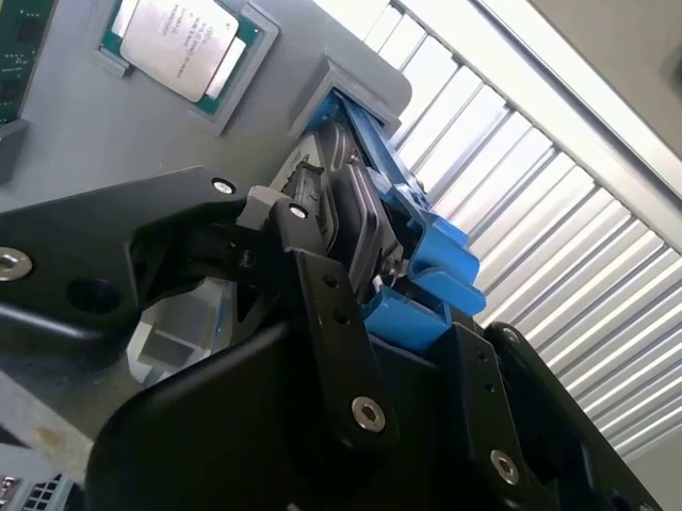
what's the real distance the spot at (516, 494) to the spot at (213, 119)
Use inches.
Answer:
9.3 inches
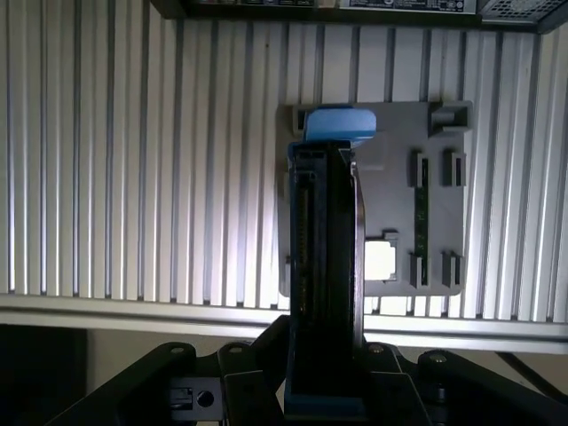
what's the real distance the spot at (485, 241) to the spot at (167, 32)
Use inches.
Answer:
17.8 inches
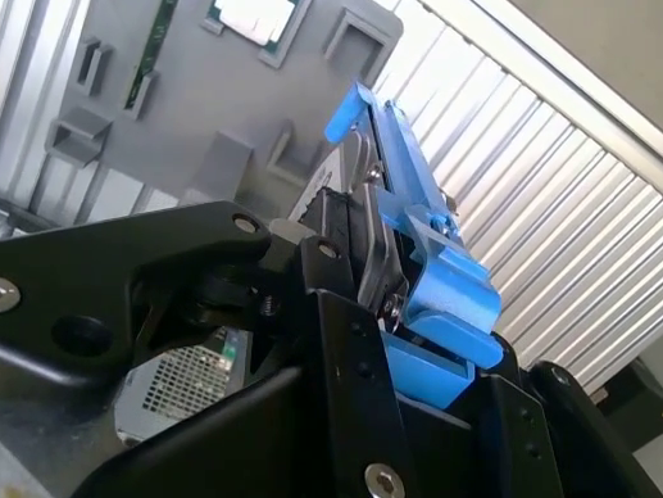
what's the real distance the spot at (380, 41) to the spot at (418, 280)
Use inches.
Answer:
12.6 inches
